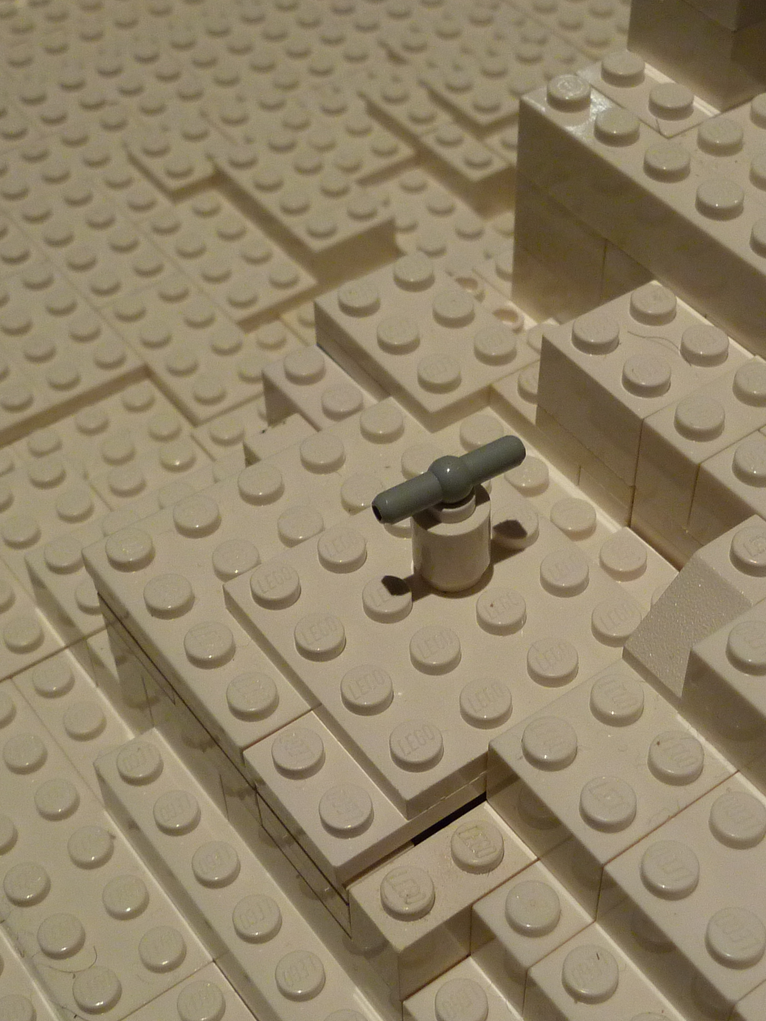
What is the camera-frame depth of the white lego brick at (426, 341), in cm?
18.2
